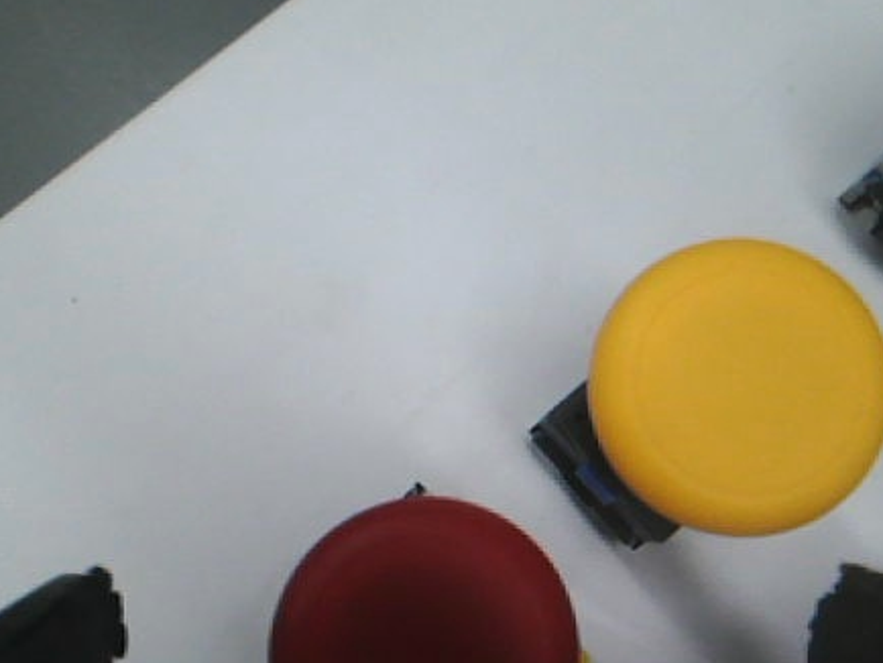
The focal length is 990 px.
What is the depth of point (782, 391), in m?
0.125
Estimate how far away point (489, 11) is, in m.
0.210
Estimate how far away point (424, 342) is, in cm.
20.2
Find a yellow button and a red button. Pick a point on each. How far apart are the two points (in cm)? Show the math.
Yellow button: at (741, 369), depth ~ 12.6 cm
Red button: at (424, 647), depth ~ 12.2 cm
Offset in the image plane ~ 5.2 cm
Depth offset = 12.6 - 12.2 = 0.4 cm
Straight-line distance = sqrt(offset in the image plane**2 + depth offset**2) = sqrt(5.2**2 + 0.4**2) = 5.2 cm
